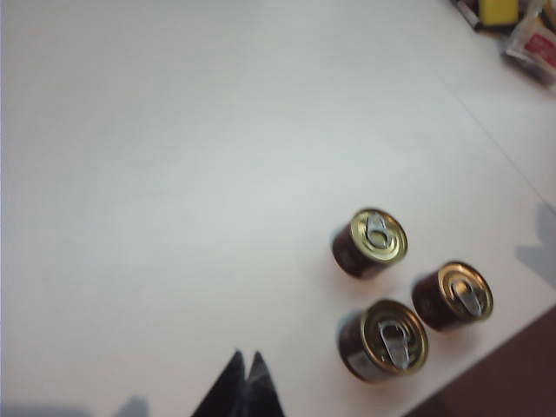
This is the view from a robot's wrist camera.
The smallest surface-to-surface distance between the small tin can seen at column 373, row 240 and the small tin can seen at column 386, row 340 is 3cm.
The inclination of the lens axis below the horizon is 51°.
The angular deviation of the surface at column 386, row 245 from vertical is 87°.
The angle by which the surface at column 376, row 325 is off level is 4°.
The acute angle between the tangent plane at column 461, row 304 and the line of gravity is 88°.
